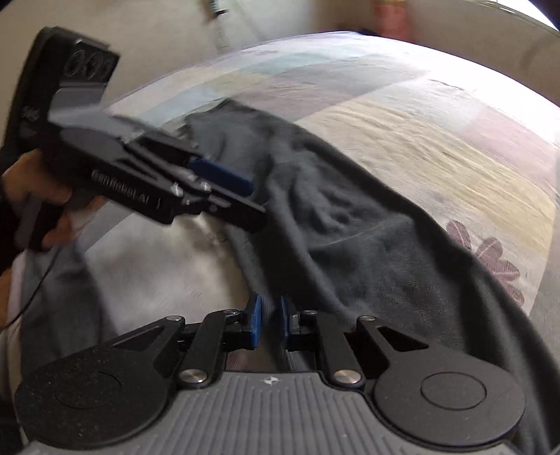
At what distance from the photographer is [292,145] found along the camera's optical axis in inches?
11.13

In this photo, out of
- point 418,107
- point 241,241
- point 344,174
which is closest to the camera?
point 241,241

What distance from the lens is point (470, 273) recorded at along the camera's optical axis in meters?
0.148

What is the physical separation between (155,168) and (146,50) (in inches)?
64.70

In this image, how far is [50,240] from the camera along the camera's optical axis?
120 millimetres

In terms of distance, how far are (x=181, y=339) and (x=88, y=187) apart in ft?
0.270

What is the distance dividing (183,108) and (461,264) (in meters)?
0.539

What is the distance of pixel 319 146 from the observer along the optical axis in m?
0.270

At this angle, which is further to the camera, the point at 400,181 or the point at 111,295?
the point at 400,181

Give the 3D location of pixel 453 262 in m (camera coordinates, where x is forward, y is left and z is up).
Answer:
(0.160, -0.134, -0.016)

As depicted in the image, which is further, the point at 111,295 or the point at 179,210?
the point at 111,295

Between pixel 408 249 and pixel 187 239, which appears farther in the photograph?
pixel 187 239

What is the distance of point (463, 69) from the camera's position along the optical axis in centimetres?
52.4

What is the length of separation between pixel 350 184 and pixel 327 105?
195mm

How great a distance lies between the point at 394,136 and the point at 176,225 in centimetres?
27.2

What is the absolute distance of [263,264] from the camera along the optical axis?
0.642 feet

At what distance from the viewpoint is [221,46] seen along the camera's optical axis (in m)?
1.375

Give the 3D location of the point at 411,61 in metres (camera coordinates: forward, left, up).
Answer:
(0.553, -0.410, 0.532)

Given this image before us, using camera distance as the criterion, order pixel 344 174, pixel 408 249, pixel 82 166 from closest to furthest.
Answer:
pixel 82 166
pixel 408 249
pixel 344 174

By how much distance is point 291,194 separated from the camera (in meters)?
0.233

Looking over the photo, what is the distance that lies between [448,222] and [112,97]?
1.705 m

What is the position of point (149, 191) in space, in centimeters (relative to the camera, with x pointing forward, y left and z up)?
(11.0, 5.7, 2.3)

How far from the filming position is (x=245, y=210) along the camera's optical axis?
15.2 centimetres
